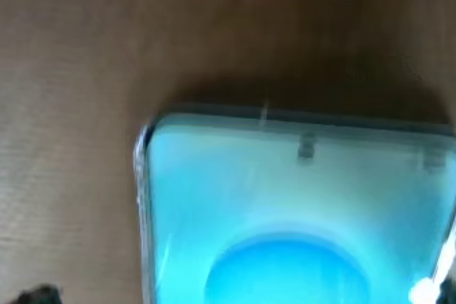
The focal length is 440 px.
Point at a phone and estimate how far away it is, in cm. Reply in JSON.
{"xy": [302, 205], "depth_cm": 9.8}
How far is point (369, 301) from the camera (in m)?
0.11
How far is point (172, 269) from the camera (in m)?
0.11
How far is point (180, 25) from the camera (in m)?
0.09
